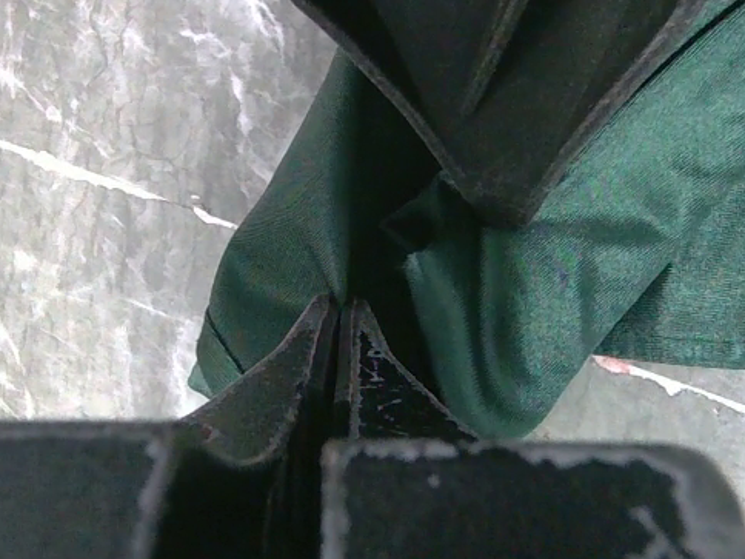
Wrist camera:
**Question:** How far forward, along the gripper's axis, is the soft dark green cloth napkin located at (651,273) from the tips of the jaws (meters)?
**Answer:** 0.010 meters

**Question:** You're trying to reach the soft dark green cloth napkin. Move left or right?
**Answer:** Right

